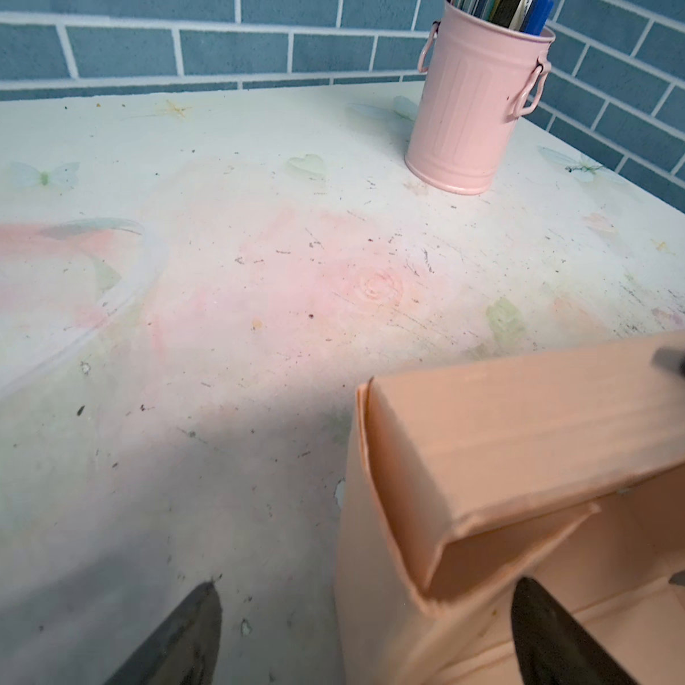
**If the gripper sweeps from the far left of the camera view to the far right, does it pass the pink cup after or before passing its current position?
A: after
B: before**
A

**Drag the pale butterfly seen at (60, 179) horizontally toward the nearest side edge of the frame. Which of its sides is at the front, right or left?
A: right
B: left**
B

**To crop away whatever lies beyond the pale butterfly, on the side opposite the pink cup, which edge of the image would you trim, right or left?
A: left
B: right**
A

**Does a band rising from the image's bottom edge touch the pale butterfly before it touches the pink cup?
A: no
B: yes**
B

